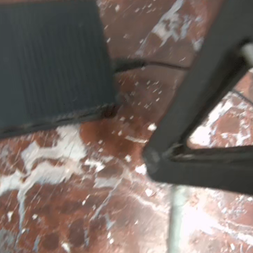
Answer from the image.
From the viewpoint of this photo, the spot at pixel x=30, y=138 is 14.9 cm away.
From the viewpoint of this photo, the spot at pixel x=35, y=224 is 14.0 cm away.
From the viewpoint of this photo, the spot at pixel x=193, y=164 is 9.3 cm away.
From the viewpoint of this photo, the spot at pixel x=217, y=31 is 7.0 cm away.
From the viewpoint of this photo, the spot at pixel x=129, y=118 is 16.6 cm away.
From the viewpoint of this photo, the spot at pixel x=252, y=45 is 6.3 cm away.
